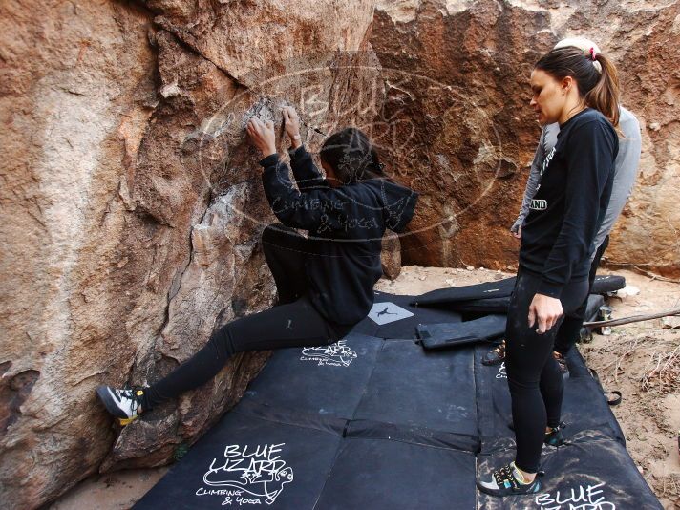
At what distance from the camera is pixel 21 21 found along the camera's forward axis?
161 centimetres

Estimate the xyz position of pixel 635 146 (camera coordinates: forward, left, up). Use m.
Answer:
(2.22, -1.19, 0.44)

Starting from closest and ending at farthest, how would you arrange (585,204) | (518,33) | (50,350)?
(585,204) → (50,350) → (518,33)

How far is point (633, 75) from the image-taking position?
12.9 feet

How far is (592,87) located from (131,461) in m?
2.28

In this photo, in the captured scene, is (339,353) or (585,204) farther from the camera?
(339,353)

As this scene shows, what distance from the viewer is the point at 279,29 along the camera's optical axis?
254 centimetres

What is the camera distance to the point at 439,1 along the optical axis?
4.16 m

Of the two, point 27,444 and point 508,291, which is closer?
point 27,444

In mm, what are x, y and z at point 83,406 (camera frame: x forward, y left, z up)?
(2133, 973, -575)

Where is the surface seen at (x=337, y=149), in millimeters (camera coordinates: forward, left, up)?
(2161, 9, 410)

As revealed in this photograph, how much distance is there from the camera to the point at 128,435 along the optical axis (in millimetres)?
2301

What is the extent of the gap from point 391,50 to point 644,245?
246 centimetres

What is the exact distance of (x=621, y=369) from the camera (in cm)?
307

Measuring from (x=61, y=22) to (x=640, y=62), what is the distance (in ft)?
12.3

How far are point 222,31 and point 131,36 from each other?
1.37ft

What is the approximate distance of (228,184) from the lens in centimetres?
254

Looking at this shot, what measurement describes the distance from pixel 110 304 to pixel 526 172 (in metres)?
3.24

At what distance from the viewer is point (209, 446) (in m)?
2.44

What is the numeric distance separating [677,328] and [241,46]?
2937 mm

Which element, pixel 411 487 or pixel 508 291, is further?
pixel 508 291

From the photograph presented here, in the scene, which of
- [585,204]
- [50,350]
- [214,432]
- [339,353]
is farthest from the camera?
[339,353]

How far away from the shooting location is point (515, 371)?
193 cm
